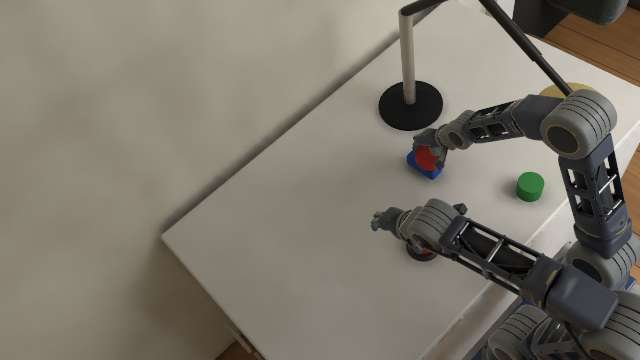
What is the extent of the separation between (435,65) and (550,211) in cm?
62.2

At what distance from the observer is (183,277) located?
6.016 feet

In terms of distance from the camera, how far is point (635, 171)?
8.084 ft

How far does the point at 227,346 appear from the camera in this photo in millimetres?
2340

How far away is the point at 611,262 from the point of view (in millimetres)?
1110

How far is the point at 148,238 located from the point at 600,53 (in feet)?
8.33

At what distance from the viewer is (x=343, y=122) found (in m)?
1.69

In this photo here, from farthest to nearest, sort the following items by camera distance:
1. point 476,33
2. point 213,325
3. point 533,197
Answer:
point 213,325
point 476,33
point 533,197

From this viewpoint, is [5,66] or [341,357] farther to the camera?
[341,357]

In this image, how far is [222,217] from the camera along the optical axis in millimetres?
1577

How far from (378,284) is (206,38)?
0.76 meters

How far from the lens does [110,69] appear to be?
1.20 meters

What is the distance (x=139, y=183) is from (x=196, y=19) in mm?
471

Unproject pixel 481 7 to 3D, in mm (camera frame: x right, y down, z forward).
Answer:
(664, -710, 2204)

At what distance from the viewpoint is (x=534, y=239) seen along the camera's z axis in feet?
4.60

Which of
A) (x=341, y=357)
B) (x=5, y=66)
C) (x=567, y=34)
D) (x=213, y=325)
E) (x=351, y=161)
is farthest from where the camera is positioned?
(x=567, y=34)

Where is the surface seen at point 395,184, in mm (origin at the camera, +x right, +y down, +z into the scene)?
(216, 13, 1534)

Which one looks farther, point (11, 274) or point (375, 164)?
point (375, 164)

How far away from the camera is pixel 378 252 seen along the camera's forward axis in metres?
1.43

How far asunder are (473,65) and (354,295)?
858 millimetres

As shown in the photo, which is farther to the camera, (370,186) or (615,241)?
(370,186)

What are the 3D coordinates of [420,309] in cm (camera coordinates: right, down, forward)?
(24.8, 32.0, 132.2)

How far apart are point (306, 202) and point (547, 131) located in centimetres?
74.9
